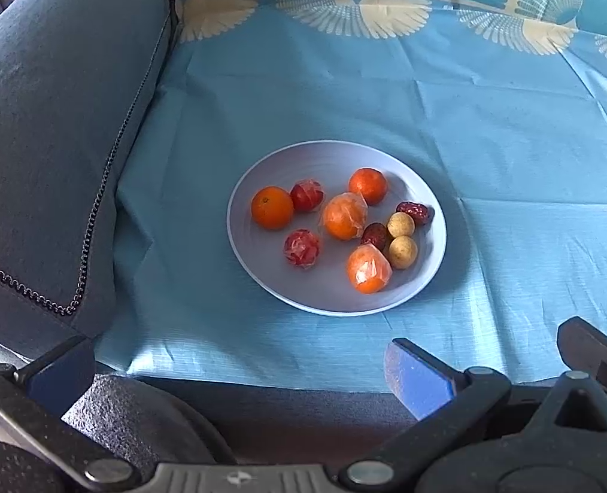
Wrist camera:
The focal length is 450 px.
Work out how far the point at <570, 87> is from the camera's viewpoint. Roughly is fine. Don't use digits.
Five hundred seventy-five millimetres.
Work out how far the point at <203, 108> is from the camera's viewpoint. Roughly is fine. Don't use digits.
Five hundred four millimetres.
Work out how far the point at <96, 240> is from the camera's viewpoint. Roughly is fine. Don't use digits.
Three hundred forty-six millimetres.
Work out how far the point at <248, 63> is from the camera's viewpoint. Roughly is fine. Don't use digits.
Five hundred sixty-four millimetres.
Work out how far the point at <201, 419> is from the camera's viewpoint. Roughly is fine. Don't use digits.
Three hundred six millimetres.
